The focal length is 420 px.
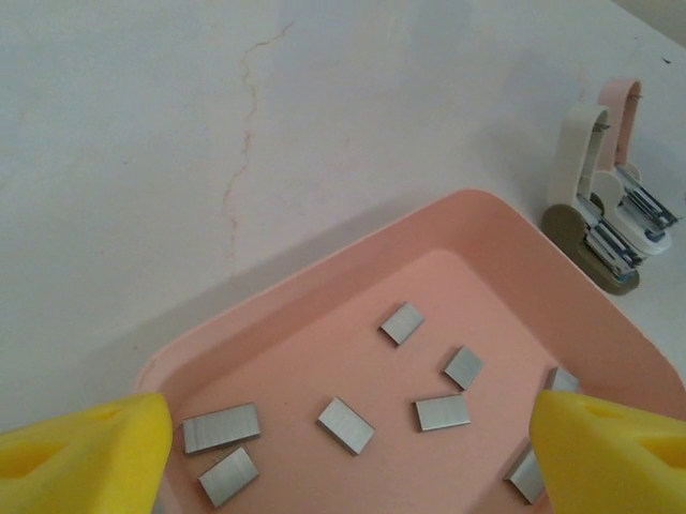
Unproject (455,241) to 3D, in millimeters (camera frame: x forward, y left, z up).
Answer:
(226, -60, 8)

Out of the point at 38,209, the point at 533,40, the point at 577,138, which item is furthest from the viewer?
the point at 533,40

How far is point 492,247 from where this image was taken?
8.48 inches

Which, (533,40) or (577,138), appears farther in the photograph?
(533,40)

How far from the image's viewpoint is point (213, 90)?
26.4 centimetres

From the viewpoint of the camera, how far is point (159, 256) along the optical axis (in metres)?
0.195

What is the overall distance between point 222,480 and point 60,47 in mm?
267

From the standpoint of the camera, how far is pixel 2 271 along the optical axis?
176 millimetres

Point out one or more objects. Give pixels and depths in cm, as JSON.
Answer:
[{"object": "cream stapler", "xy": [579, 182], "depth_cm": 24.2}, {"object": "pink stapler", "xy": [627, 118], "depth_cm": 26.0}]

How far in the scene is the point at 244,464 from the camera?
15.1cm

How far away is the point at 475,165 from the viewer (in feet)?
0.919

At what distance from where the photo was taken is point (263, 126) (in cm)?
25.6

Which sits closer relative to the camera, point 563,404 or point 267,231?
point 563,404

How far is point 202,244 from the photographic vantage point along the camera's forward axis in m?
0.204

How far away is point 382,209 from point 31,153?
184 mm

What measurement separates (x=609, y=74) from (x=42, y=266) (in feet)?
1.548

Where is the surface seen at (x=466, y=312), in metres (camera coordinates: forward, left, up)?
(0.213, -0.062, -0.028)

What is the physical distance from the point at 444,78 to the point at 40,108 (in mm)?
271
